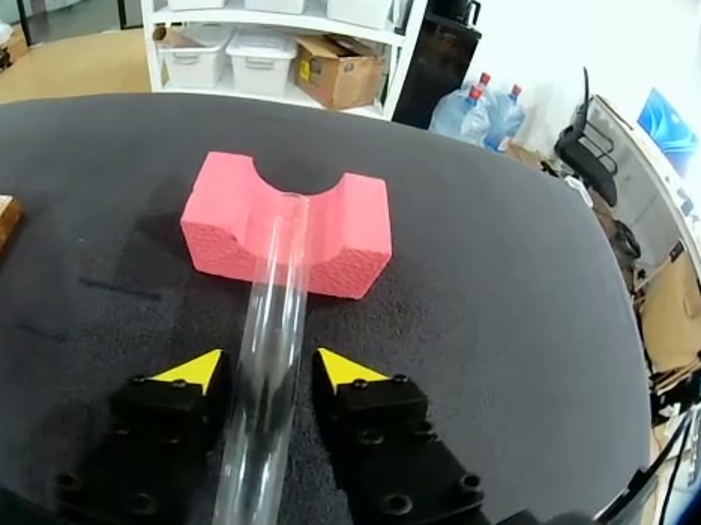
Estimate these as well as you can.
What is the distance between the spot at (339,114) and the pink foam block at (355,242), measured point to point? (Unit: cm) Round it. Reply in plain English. Estimated: 17 centimeters.
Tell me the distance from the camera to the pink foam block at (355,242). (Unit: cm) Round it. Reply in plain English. 12 centimeters, roughly.
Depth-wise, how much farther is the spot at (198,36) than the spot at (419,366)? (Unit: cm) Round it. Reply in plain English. Around 98 centimeters deeper.
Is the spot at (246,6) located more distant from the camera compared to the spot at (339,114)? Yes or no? yes
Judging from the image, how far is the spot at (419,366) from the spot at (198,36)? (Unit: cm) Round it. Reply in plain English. It's about 167 centimeters.
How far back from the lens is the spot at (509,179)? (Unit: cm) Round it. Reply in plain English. It's 26 centimeters away.
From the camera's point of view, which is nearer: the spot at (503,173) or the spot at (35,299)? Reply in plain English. Going with the spot at (35,299).
